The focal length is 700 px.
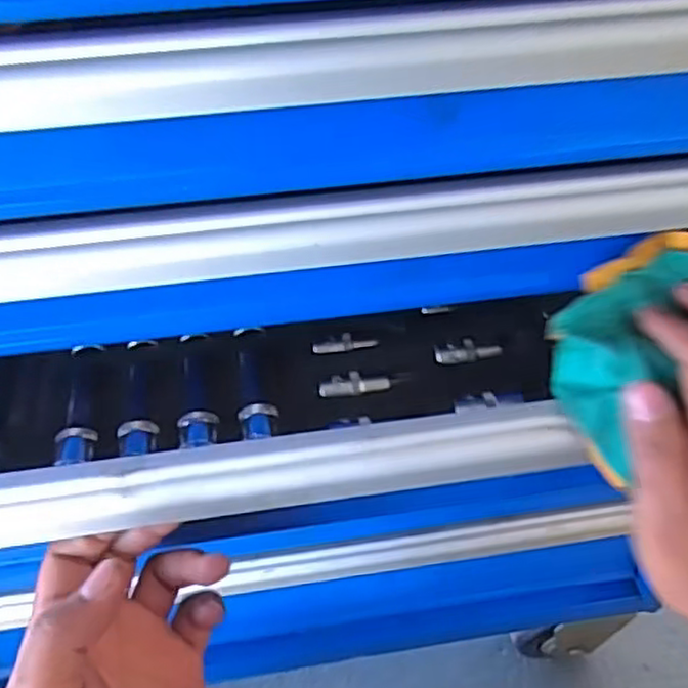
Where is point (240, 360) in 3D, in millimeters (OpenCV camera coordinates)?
(-60, 10, 400)

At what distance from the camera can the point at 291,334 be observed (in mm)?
414

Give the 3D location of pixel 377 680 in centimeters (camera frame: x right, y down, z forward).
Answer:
(3.9, 39.1, 81.1)

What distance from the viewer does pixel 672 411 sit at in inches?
11.89

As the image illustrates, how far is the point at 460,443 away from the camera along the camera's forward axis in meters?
0.326

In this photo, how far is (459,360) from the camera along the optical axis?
0.397 m

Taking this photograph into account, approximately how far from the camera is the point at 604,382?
322mm

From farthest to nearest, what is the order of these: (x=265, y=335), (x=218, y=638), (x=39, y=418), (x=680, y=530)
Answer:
(x=218, y=638) → (x=265, y=335) → (x=39, y=418) → (x=680, y=530)

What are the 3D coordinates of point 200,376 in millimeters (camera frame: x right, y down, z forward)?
(-81, 18, 392)

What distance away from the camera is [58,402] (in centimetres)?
38.2

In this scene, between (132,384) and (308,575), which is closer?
(132,384)

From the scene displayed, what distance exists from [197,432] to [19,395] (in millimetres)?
108

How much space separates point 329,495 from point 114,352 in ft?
0.545

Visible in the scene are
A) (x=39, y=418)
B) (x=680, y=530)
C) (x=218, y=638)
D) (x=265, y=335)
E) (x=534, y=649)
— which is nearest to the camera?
(x=680, y=530)

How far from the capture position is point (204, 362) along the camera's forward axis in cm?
39.9

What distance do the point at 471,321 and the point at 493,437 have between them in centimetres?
10.7

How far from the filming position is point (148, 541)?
0.323 m

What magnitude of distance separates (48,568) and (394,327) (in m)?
0.223

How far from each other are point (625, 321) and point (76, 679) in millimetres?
288

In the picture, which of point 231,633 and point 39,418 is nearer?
point 39,418

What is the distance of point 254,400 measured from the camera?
1.241ft

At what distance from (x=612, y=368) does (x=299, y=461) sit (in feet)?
0.493

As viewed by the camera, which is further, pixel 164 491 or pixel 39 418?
pixel 39 418
